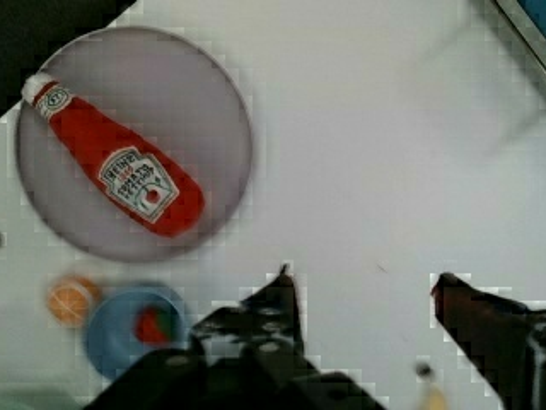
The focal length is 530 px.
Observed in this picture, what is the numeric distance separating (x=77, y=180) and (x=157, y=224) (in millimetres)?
114

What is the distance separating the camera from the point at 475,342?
150 millimetres

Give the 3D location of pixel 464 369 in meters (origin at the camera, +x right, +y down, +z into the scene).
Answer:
(0.214, 0.184, 0.594)

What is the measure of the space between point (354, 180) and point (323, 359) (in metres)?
0.203

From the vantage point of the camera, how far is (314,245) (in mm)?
591

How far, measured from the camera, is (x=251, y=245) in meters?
0.588

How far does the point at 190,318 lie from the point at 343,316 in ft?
0.561

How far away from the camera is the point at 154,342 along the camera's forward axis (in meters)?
0.574

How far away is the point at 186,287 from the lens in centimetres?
58.4

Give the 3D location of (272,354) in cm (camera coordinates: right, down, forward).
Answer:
(0.0, 3.0, 10.5)

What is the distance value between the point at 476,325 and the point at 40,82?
50.8cm

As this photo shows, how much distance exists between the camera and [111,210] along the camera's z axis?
1.884 ft

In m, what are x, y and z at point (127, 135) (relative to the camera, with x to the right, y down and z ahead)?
(-0.147, -0.070, 0.528)

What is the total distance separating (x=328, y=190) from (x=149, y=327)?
24.8 cm

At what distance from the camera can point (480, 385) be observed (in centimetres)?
59.4

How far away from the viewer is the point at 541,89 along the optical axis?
60.2 cm

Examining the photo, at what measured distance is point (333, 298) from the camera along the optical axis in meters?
0.591

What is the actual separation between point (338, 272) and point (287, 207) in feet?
0.304
